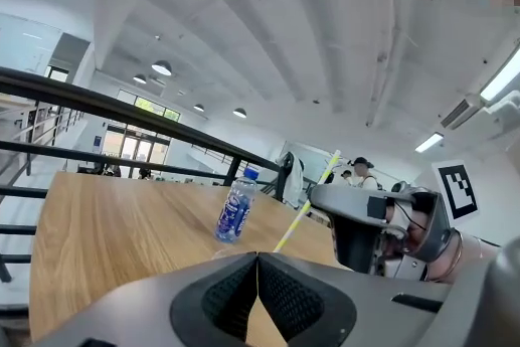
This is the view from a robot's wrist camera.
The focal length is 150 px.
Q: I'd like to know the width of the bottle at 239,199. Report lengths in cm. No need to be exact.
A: 6 cm.
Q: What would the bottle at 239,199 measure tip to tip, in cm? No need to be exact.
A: 21 cm.
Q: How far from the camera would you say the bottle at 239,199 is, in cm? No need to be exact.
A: 38 cm.
